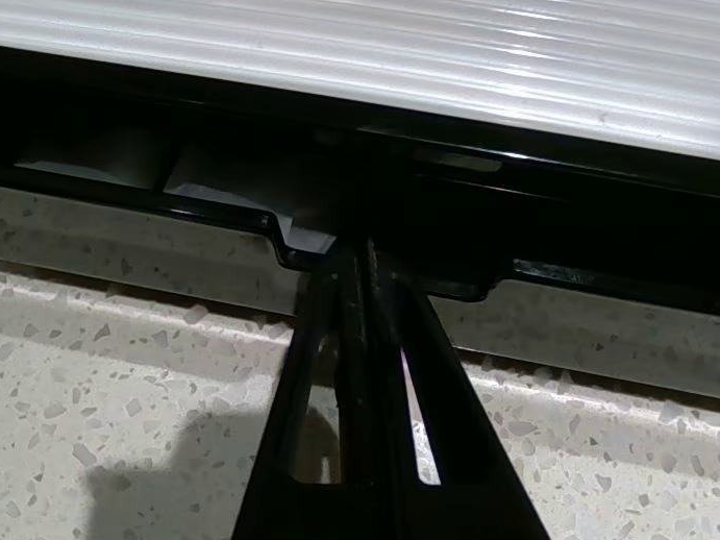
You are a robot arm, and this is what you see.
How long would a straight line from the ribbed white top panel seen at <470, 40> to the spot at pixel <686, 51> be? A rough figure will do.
about 4 centimetres
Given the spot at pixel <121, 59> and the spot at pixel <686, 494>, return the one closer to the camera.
the spot at pixel <121, 59>
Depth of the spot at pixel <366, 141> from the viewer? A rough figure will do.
about 12 centimetres
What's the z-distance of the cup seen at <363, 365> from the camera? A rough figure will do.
not in view
